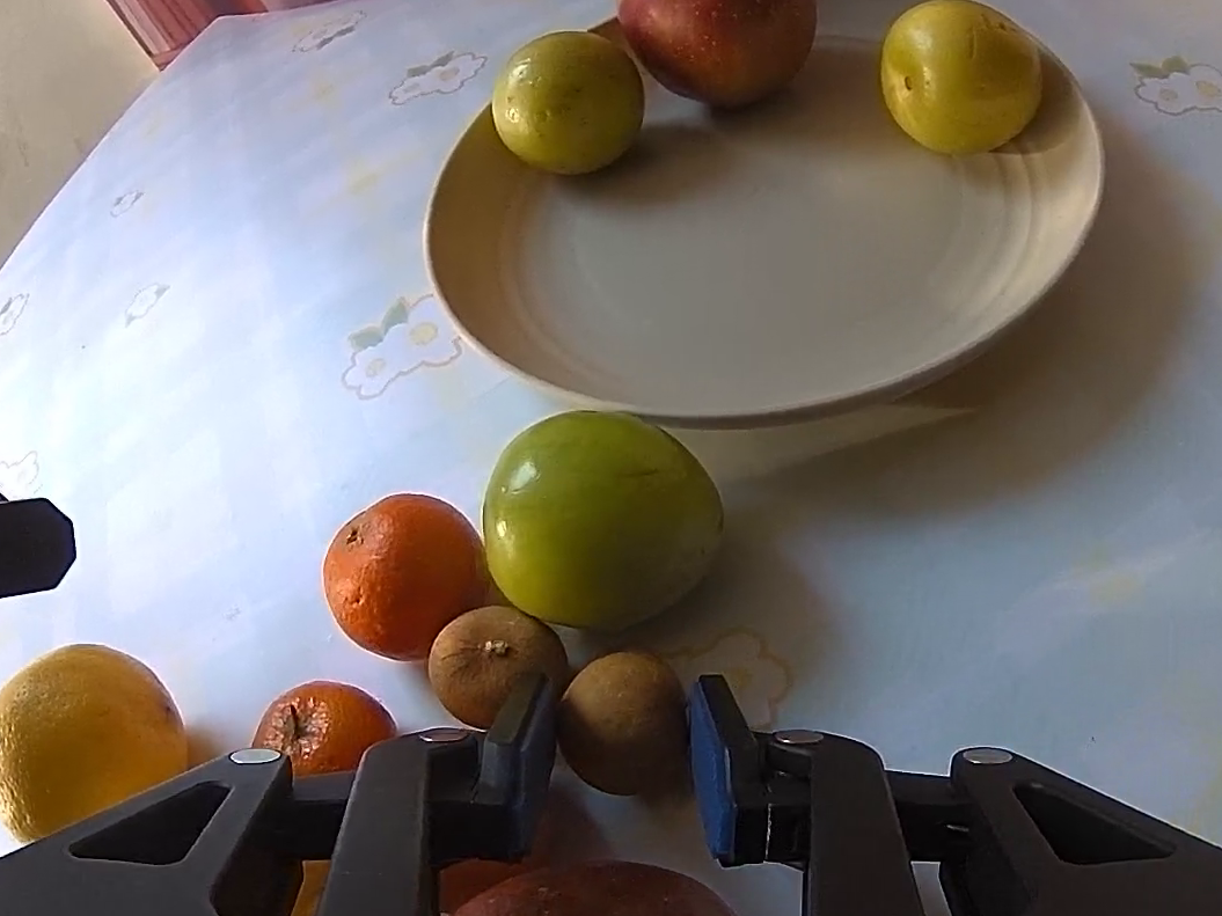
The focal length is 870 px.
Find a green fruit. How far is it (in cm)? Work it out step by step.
Pixel: (600, 515)
Endpoints: (484, 497), (717, 544)
Size in pixels = √((717 − 484)² + (544 − 497)²) = 238 px
Physical size ≈ 4.8 cm
Depth = focal length × physical size / size in pixels = 870 × 4.8 / 238 = 17.5 cm
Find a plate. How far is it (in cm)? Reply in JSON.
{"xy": [780, 259], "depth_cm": 22.9}
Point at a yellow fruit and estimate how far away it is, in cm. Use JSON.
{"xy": [85, 730], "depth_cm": 17.1}
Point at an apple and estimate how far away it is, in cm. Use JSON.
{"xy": [716, 14], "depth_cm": 22.5}
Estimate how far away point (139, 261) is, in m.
0.358
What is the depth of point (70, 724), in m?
0.170
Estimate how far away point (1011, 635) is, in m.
0.166
